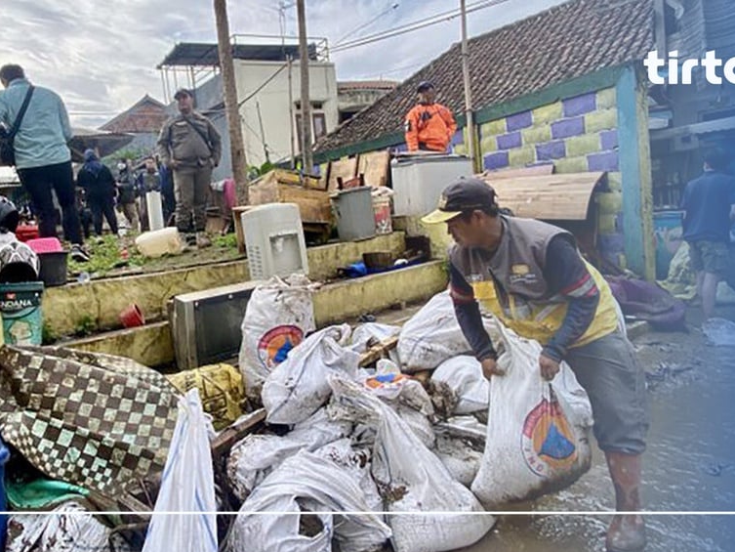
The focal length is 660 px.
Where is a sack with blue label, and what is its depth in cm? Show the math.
Pixel: (531, 429)
Edges: (525, 500), (539, 345)
Span in the image = sqrt((539 - 525)^2 + (500 - 345)^2) = 156 px
True span: about 55.0 cm
Depth = focal length * true span / span in the image = 660 * 55.0 / 156 = 232.7 cm
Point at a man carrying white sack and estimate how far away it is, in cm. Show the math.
Pixel: (554, 319)
Edges: (461, 182), (644, 545)
Span in the image = sqrt((644 - 461)^2 + (545 - 182)^2) = 407 px
True span: about 137.7 cm
Depth = focal length * true span / span in the image = 660 * 137.7 / 407 = 223.3 cm
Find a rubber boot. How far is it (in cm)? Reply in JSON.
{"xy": [626, 500], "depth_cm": 219.3}
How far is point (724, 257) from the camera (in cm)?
197.9
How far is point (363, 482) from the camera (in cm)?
285.5
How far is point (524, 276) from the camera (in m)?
2.25
